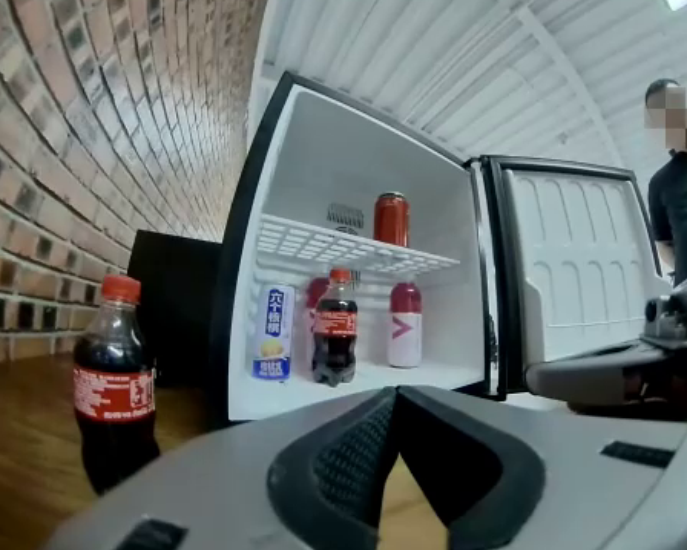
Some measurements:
How far away does the point at (563,215) sit from the point where this was shot?
(A) 180 mm (B) 315 mm (C) 103 mm
(B) 315 mm

How far away does the point at (279,86) sit from the point where this was shot?
(A) 531 mm (B) 268 mm
(B) 268 mm

How far away does the point at (496,207) sit from the point where this was shot?
(A) 166 mm (B) 352 mm
(B) 352 mm

How far away does the point at (436,127) sit from the point where this was shot?
(A) 601 mm (B) 1322 mm (C) 891 mm (D) 1961 mm
(D) 1961 mm

How far away does the point at (523,362) sit from the point where this was shot?
(A) 148 mm (B) 289 mm
(B) 289 mm

How far away does the point at (485,140) sit from the point where this was shot?
(A) 3869 mm (B) 1945 mm
(B) 1945 mm

The point at (345,173) — depth?
(A) 752 mm (B) 461 mm (C) 2003 mm (D) 1227 mm
(B) 461 mm

dist the point at (485,140) to the point at (345,173)?
(A) 1108 mm (B) 2431 mm
(B) 2431 mm

